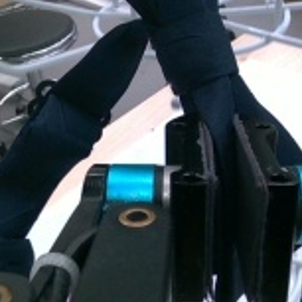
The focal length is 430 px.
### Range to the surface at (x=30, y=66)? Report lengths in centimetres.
about 114.5 centimetres

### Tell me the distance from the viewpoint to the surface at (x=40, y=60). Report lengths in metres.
about 1.171 metres

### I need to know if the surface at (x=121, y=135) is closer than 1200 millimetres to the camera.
yes

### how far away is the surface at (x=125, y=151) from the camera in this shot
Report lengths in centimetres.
about 46.0 centimetres

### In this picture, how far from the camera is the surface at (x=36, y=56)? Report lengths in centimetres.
about 117.1 centimetres

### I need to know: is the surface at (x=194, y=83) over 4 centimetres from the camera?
yes

